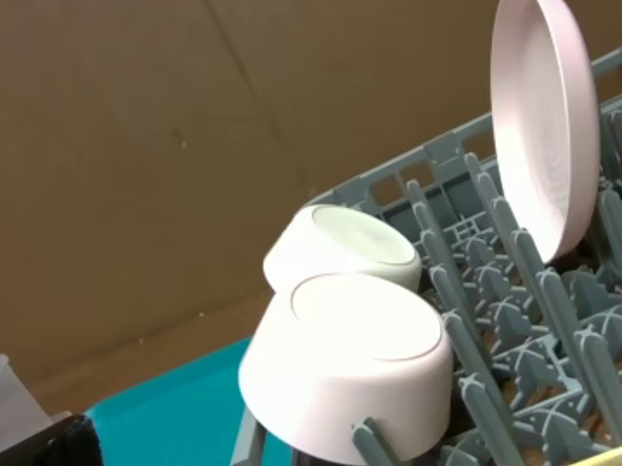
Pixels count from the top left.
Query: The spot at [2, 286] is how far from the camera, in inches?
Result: Approx. 29.6 inches.
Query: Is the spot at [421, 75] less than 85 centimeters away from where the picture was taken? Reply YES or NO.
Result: YES.
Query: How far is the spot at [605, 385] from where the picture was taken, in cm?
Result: Approx. 24.3 centimeters.
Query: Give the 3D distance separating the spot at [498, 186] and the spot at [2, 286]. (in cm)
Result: Approx. 62.5 centimeters.
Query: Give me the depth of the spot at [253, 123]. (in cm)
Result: Approx. 60.7 centimeters.
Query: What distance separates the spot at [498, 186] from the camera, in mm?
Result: Approx. 497 millimeters.
